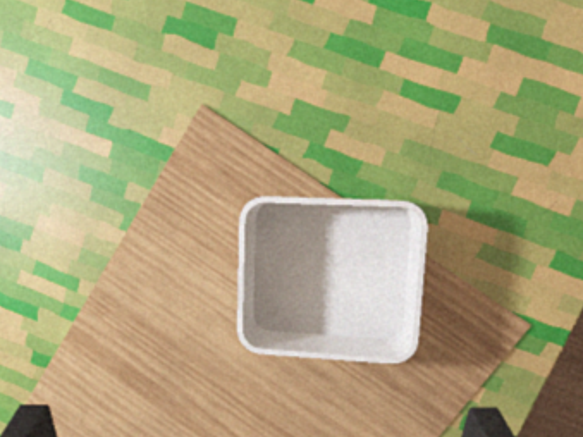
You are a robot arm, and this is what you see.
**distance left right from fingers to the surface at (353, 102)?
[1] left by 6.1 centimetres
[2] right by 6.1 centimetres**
[2] right by 6.1 centimetres

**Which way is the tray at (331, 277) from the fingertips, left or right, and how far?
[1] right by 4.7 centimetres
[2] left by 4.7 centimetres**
[1] right by 4.7 centimetres

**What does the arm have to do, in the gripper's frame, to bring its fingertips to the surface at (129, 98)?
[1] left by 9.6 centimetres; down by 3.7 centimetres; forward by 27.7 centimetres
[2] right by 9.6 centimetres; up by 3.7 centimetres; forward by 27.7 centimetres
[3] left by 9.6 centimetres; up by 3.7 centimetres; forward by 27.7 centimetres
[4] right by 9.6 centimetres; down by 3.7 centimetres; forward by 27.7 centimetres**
[3] left by 9.6 centimetres; up by 3.7 centimetres; forward by 27.7 centimetres

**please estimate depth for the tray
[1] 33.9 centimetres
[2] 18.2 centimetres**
[1] 33.9 centimetres

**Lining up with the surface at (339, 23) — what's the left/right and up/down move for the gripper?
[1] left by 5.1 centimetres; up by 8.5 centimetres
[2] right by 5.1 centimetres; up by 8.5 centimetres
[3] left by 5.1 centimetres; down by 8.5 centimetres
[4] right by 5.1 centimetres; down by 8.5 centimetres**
[2] right by 5.1 centimetres; up by 8.5 centimetres

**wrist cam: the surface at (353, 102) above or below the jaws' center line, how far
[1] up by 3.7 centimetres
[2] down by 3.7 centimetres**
[1] up by 3.7 centimetres

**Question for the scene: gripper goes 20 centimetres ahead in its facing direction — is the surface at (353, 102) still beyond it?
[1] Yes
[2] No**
[1] Yes

